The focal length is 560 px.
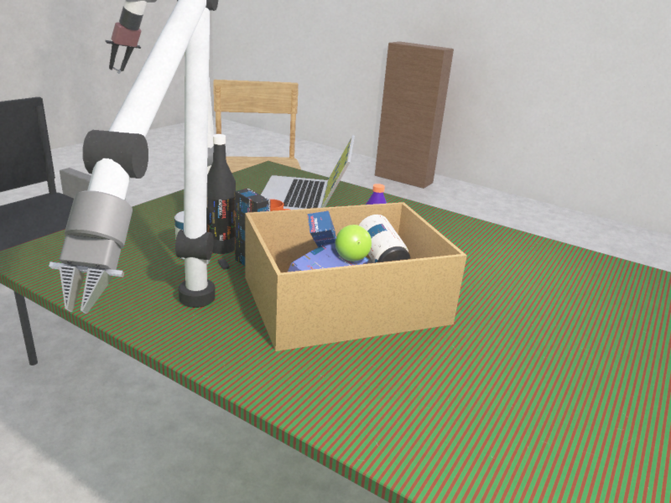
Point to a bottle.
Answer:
[221,199]

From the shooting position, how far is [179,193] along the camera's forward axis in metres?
1.812

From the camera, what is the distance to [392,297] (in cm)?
113.3

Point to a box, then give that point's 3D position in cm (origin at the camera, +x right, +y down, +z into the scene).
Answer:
(321, 228), at (-2.8, -4.6, 111.6)

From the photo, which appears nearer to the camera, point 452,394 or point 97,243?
point 97,243

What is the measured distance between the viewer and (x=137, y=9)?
1726mm

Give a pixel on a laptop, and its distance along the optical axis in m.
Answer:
(308, 188), 1.901 m

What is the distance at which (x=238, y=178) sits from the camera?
6.475ft

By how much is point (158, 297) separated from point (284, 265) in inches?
11.91

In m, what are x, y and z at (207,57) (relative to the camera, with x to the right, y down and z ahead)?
(-0.247, -0.375, 1.079)

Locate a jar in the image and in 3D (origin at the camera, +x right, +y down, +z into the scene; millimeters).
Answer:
[384, 241], at (110, -24, 1254)

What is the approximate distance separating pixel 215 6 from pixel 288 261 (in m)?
0.585

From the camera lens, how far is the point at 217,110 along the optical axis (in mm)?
2793

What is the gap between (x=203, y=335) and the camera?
1124mm

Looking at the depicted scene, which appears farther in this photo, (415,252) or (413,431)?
(415,252)

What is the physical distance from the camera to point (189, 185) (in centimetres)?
113.0

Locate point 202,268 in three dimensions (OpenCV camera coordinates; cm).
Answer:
(-28.4, 3.7, 119.5)

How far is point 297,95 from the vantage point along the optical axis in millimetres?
2843

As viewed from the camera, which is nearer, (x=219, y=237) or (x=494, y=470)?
(x=494, y=470)

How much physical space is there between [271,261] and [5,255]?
746mm

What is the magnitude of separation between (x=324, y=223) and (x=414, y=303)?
0.832ft
